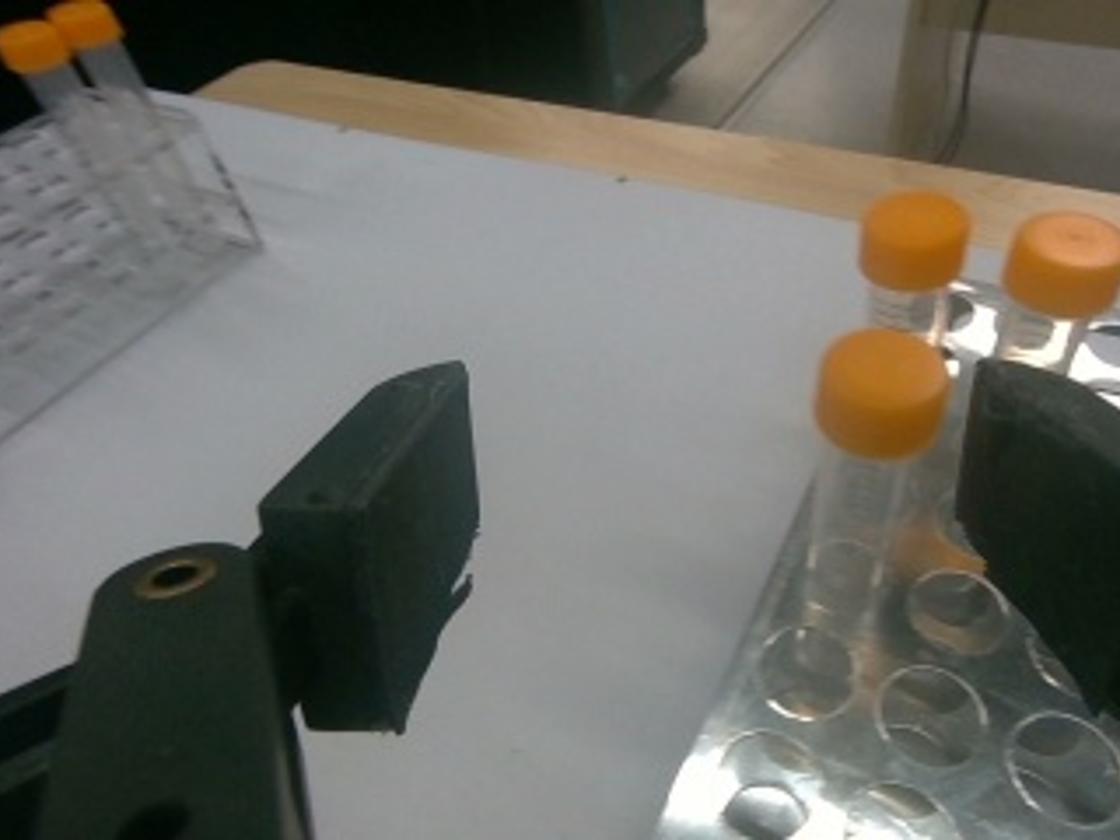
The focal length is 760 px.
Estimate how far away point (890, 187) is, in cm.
42.7
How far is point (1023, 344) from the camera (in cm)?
15.5
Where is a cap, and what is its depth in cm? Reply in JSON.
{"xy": [883, 376], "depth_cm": 12.0}
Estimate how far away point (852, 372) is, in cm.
12.1
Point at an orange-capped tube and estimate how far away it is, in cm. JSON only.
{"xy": [1069, 257], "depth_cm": 13.9}
